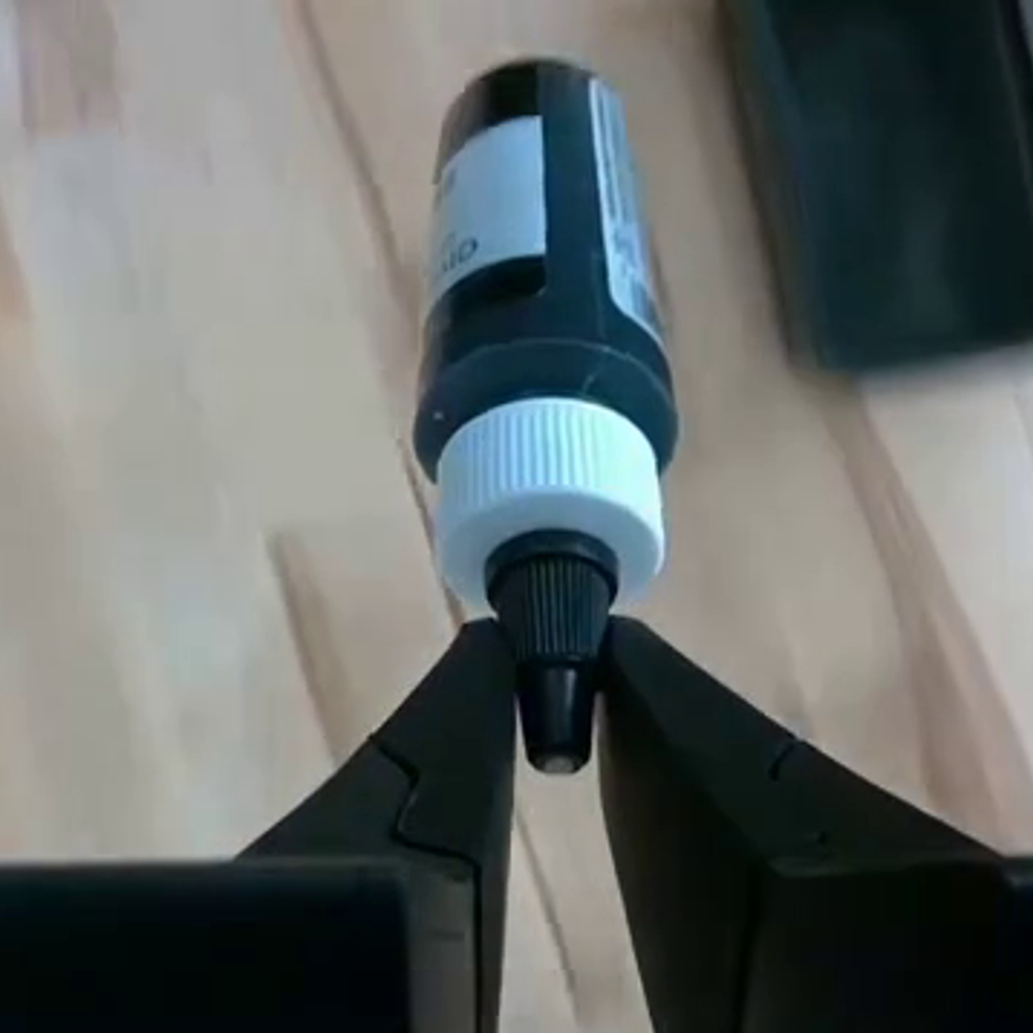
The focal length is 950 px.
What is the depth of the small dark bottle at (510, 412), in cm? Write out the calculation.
Physical size ≈ 3.2 cm
Edges: (419, 404), (677, 427)
Size in the image = sqrt((677 - 419)^2 + (427 - 404)^2) = 259 px
Distance = focal length * physical size / size in the image = 950 * 3.2 / 259 = 11.7 cm
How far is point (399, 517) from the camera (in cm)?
26.4
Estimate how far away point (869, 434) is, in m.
0.270
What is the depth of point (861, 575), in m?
0.268
